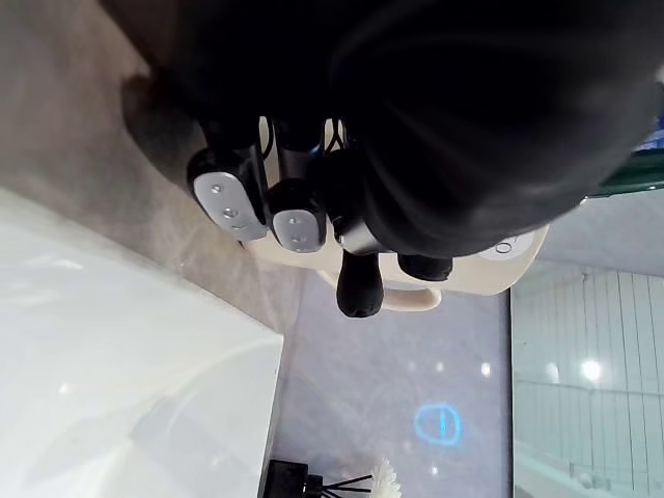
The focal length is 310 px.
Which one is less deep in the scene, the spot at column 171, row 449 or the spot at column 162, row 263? The spot at column 162, row 263
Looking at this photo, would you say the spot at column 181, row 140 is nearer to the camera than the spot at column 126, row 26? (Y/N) N
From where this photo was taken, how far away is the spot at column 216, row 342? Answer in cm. About 23.9 cm
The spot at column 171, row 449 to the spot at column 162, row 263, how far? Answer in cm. About 21.4 cm
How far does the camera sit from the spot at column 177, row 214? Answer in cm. About 12.8 cm
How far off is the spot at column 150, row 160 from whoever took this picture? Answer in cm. About 10.7 cm
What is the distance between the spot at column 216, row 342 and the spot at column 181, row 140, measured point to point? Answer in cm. About 16.7 cm
